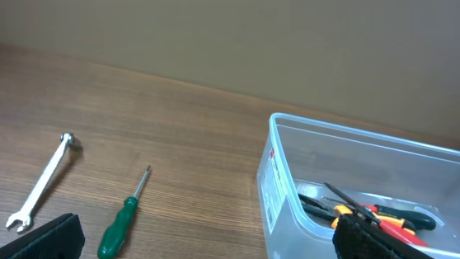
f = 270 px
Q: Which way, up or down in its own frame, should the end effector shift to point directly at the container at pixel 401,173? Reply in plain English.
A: In the end effector's frame, pointing straight at the container at pixel 401,173 requires the gripper to move down.
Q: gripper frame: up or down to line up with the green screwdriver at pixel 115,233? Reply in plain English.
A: In the gripper frame, pointing straight at the green screwdriver at pixel 115,233 requires the gripper to move down.
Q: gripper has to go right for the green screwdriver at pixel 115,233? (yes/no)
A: no
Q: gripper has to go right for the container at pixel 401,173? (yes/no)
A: yes
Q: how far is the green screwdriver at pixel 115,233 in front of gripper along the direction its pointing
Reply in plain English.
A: In the pointing direction, the distance still to close between the jaws and the green screwdriver at pixel 115,233 is 11.2 cm.
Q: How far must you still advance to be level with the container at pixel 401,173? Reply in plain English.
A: For the fingertips to be even with the container at pixel 401,173, the arm must advance 24.4 cm.
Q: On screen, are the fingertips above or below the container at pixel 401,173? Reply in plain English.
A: In the image, the fingertips are below the container at pixel 401,173.
